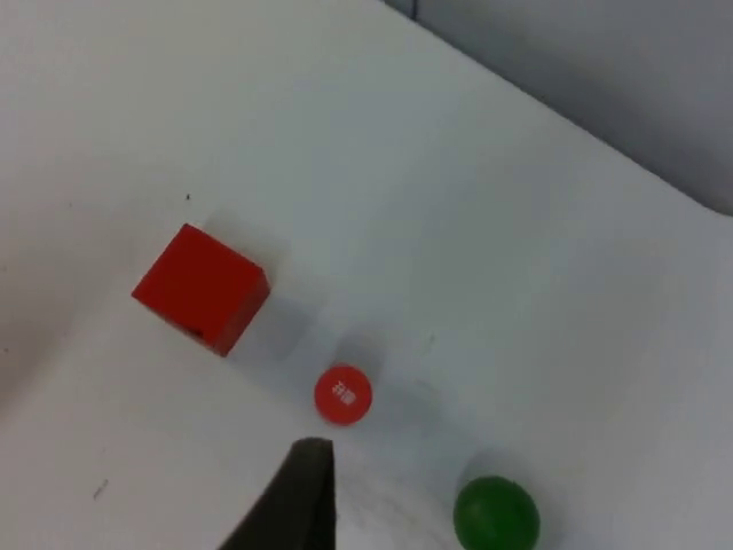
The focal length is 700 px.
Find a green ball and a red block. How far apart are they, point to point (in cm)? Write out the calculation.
Green ball: pixel (495, 512), depth: about 35.4 cm
Red block: pixel (202, 285), depth: about 36.4 cm
Offset in the image plane: about 18.9 cm
Depth offset = 36.4 - 35.4 = 1.0 cm
Straight-line distance = sqrt(offset in the image plane^2 + depth offset^2) = sqrt(18.9^2 + 1.0^2) = 18.9 cm
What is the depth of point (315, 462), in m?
0.104
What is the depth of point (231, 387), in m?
0.401
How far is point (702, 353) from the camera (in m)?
0.426
